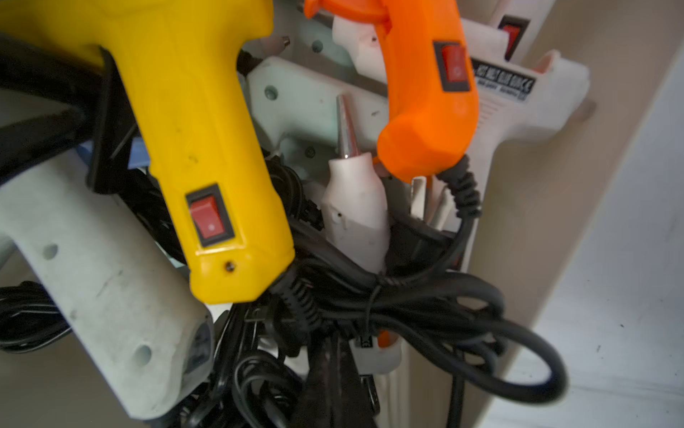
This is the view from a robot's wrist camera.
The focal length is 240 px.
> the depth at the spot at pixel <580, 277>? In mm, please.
~168 millimetres.
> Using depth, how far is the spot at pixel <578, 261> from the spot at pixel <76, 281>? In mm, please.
~265 millimetres.
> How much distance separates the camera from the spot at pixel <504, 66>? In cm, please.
~9.5 centimetres.
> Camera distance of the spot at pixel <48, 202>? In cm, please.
~8.3 centimetres.
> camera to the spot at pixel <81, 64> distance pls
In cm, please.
~7.7 centimetres.
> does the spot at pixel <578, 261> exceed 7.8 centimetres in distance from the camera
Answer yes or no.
Yes.
